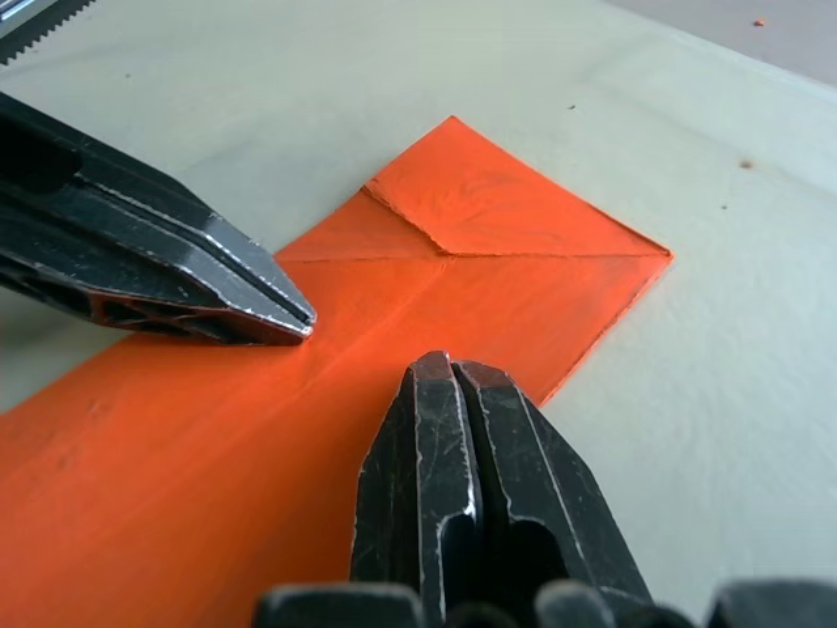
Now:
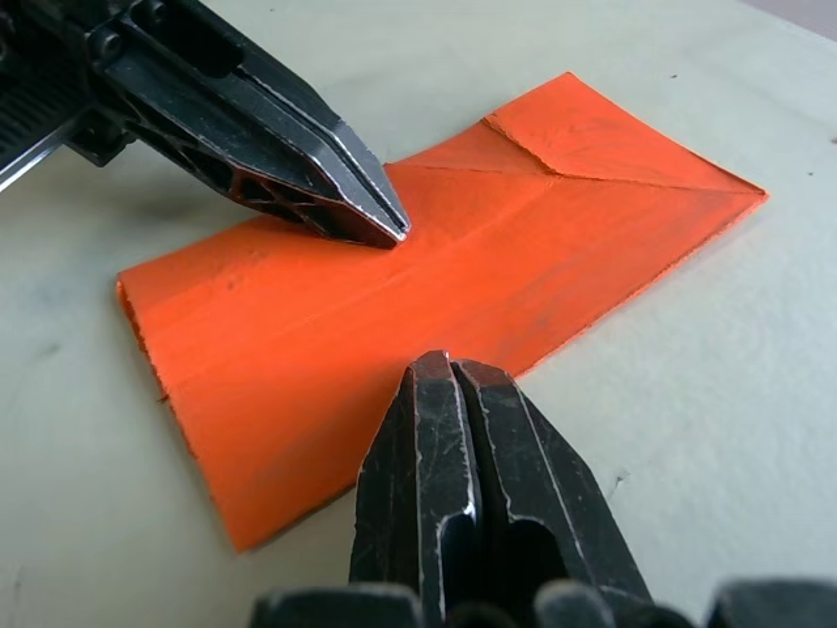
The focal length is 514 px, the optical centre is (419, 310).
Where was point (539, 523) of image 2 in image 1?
on the gripper
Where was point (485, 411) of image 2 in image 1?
on the gripper
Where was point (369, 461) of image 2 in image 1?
on the gripper
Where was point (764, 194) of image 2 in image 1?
[669, 255]
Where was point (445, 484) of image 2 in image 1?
on the gripper
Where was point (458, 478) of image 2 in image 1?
on the gripper
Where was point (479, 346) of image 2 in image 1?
hidden
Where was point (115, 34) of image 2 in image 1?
out of view
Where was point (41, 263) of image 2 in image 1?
out of view
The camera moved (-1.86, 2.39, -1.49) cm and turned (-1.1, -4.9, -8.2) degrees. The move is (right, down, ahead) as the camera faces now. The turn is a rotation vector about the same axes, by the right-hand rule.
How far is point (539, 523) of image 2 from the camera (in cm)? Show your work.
In image 1: it moves with the camera, so can't triangulate
Depth by eye: about 5.8 cm
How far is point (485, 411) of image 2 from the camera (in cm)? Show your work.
In image 1: it moves with the camera, so can't triangulate
Depth by eye: about 7.4 cm
